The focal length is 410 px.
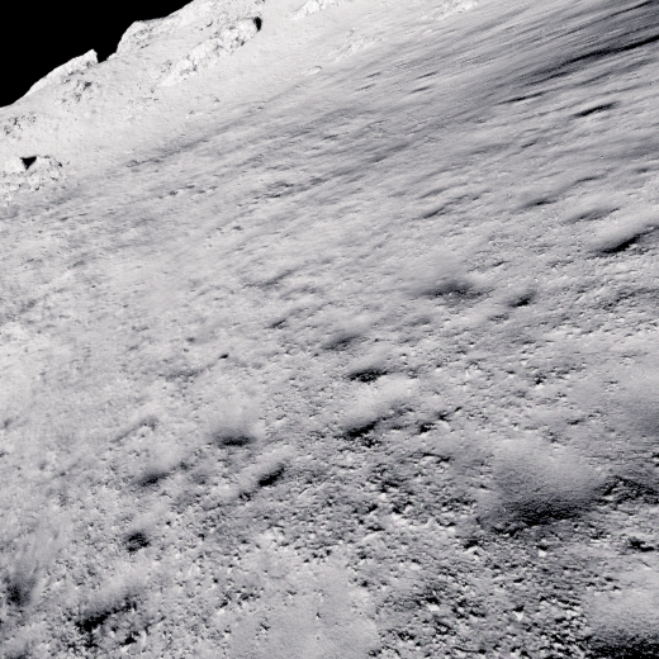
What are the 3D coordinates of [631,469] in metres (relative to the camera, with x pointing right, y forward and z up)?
(2.52, 3.49, -1.18)

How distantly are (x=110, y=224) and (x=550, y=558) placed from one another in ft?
86.6

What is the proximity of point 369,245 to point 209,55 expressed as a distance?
47002 mm

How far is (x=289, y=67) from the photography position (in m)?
39.1

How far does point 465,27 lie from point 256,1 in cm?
3172

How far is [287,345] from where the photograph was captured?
7.90 meters

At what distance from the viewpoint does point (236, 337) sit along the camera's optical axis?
9284mm

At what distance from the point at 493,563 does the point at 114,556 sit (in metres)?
5.28

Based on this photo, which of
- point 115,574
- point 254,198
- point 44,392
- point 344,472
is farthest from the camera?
point 254,198

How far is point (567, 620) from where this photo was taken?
285cm

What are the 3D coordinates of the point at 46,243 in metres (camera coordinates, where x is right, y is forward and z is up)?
(-18.31, 25.46, 5.46)

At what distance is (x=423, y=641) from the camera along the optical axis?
309 cm

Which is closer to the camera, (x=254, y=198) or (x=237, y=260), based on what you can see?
(x=237, y=260)

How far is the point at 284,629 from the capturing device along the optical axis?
3.66 m

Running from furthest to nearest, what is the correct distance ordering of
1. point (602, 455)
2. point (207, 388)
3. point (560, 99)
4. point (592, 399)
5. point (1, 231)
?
point (1, 231) > point (560, 99) > point (207, 388) > point (592, 399) > point (602, 455)

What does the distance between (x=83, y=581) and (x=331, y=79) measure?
118 ft

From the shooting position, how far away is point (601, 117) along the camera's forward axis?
9.22 metres

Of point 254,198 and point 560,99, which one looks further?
point 254,198

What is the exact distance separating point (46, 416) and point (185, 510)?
818 centimetres

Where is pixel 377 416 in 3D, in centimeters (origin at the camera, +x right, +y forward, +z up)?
(61, 534, -116)

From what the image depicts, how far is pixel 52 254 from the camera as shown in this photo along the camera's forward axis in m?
23.6

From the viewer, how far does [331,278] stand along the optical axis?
9231 mm
